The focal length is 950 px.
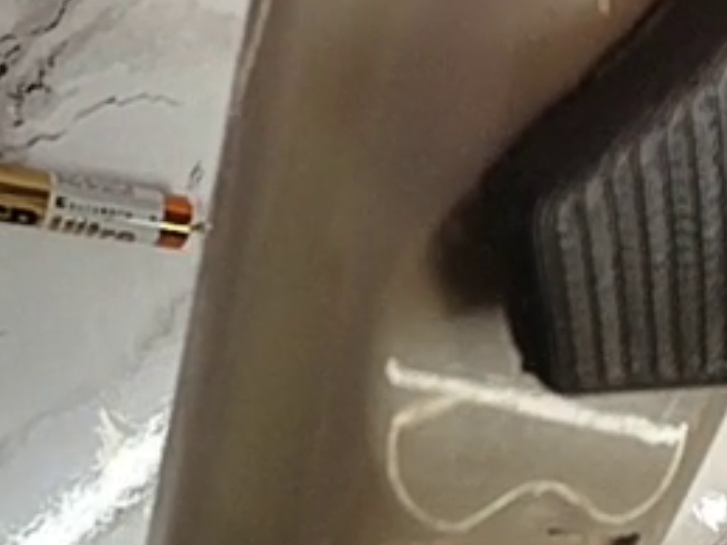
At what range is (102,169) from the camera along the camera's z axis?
17.1 cm

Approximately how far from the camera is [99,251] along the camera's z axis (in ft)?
0.567

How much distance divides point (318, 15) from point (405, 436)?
0.091 ft

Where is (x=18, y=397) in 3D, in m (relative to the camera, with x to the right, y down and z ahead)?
(-0.064, 0.024, 0.168)

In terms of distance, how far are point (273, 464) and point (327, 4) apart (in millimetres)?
31

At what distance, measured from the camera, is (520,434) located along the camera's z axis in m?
0.066

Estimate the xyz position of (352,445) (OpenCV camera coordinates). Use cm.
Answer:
(-0.1, 1.1, 6.3)

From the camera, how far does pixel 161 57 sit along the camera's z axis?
0.174 metres

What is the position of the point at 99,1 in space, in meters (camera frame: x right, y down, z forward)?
(-0.048, -0.050, 0.166)

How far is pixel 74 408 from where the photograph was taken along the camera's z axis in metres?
0.174

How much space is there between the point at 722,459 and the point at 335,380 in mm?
254

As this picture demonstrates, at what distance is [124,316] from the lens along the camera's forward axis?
0.177 metres

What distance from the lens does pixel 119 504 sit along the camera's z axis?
0.182 m

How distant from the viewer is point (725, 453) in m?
0.281

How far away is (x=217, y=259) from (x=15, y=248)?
0.114m

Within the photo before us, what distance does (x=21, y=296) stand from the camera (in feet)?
0.545

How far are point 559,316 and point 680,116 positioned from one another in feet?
0.042

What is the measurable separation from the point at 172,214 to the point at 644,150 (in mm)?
134
